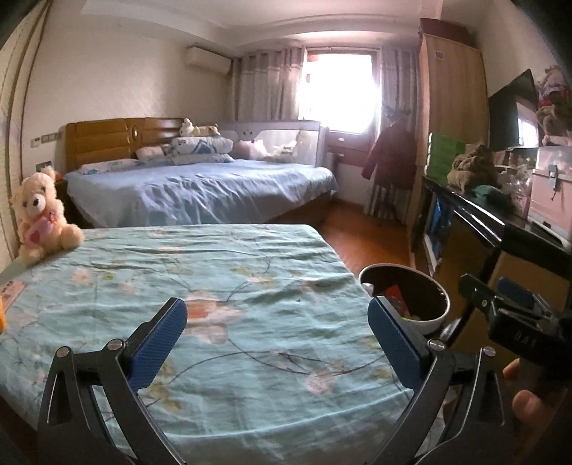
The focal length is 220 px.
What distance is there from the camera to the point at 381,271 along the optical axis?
45.7 cm

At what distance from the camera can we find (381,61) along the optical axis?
1.90m

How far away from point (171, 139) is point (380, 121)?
8.561ft

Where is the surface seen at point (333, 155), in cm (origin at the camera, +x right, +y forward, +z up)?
(59.2, 258.5, 94.7)

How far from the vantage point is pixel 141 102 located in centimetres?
193.7

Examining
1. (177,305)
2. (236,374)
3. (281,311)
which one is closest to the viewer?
(177,305)

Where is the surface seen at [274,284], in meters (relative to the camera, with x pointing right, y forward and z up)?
(-0.018, 0.337, -0.081)

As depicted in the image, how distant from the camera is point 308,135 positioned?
79.83 inches

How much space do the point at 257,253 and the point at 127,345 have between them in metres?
0.37

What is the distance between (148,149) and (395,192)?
2941 millimetres

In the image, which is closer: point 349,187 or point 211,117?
point 349,187

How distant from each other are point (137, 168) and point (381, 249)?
7.166 ft

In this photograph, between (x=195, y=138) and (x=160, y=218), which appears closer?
(x=160, y=218)

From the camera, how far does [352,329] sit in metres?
0.26

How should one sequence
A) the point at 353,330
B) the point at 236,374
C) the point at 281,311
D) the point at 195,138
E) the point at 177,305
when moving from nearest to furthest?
the point at 177,305
the point at 236,374
the point at 353,330
the point at 281,311
the point at 195,138

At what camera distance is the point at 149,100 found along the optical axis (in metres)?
2.02

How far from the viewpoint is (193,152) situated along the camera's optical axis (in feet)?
5.73

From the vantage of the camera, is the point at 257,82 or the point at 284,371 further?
the point at 257,82

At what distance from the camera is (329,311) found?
28.6 centimetres

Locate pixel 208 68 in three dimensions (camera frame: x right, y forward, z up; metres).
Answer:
(-1.156, 2.559, 2.530)

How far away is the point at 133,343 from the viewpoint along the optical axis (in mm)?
62

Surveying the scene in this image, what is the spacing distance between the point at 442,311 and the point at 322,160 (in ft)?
6.26

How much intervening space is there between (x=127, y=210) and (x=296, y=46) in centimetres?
313.9
